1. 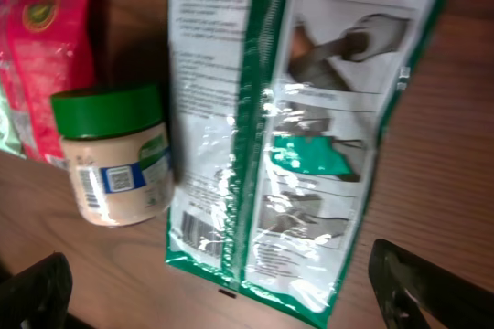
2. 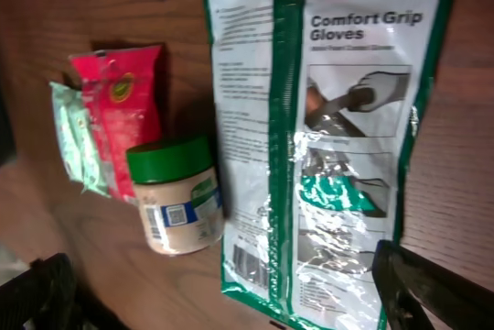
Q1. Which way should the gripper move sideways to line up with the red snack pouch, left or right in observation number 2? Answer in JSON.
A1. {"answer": "left"}

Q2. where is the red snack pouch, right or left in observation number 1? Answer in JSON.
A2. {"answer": "left"}

